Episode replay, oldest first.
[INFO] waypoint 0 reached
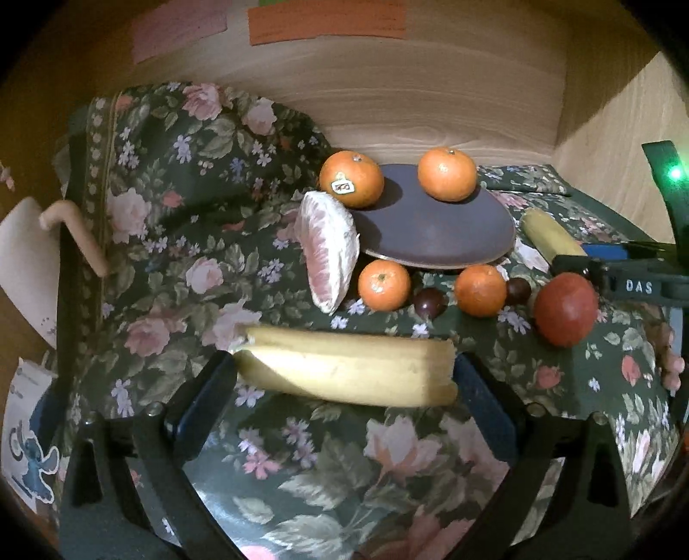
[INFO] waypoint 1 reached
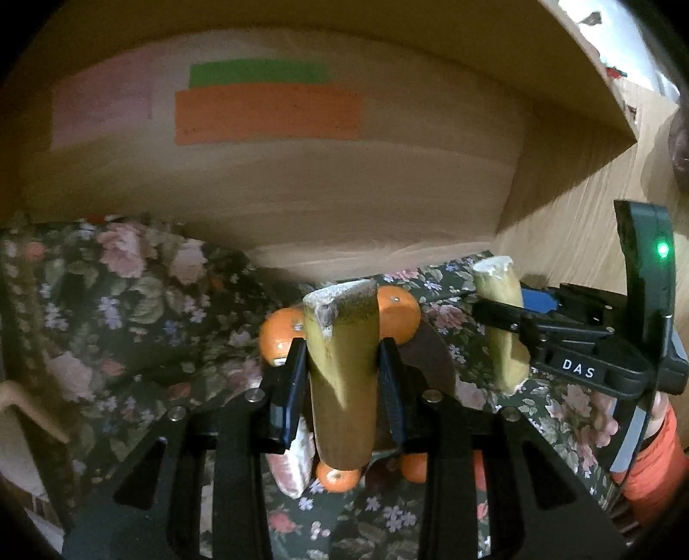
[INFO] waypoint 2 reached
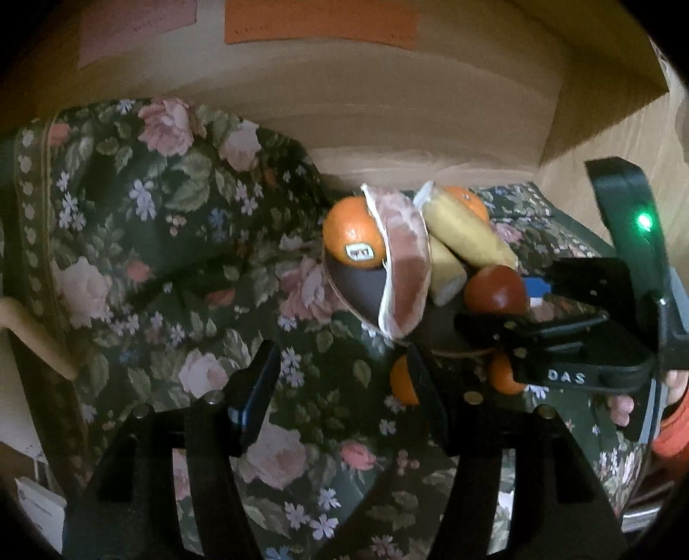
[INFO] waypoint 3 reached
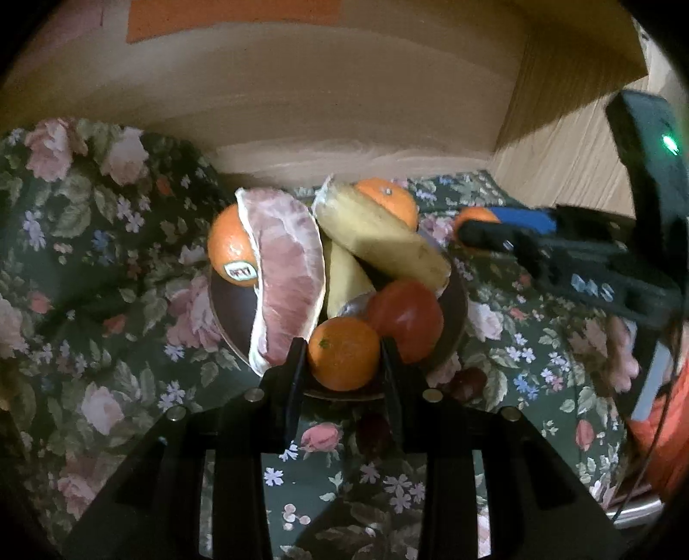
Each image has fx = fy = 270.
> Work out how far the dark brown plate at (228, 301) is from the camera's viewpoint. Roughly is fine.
16cm
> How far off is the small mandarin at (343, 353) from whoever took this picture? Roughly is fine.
10cm
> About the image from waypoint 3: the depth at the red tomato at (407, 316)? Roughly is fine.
13cm
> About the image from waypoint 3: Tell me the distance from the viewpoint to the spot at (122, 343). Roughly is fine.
13cm
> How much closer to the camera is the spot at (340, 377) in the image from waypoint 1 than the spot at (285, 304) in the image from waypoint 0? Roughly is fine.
7cm
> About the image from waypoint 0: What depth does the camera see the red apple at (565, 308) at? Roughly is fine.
12cm
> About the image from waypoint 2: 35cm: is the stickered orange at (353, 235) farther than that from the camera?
no
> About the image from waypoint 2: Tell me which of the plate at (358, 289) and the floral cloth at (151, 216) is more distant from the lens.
the plate
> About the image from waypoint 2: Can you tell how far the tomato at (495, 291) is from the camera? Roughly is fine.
15cm
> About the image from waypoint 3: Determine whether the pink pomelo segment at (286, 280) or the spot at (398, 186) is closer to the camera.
the pink pomelo segment at (286, 280)
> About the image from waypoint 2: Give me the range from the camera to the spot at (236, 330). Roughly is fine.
17cm
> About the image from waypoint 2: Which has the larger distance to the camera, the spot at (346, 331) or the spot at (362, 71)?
the spot at (362, 71)
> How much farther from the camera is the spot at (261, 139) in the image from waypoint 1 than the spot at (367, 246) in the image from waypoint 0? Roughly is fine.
4cm
